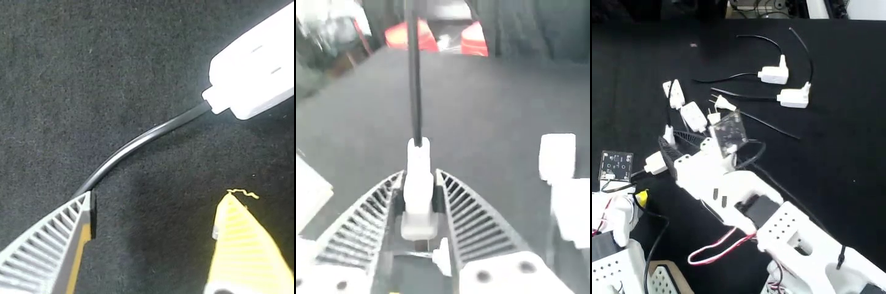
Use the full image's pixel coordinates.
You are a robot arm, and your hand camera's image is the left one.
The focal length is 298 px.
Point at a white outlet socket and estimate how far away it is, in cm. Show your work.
Location: (266, 55)
Edge pixels: (251, 29), (293, 94)
Size in pixels = sqrt((293 - 251)^2 + (94 - 29)^2) = 77 px
Physical size: about 3.1 cm
Depth = focal length * physical size / size in pixels = 298 * 3.1 / 77 = 12.0 cm
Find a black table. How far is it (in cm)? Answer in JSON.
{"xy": [4, 99], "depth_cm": 17.4}
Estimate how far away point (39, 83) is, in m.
0.17
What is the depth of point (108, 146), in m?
0.15
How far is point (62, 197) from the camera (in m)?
0.15
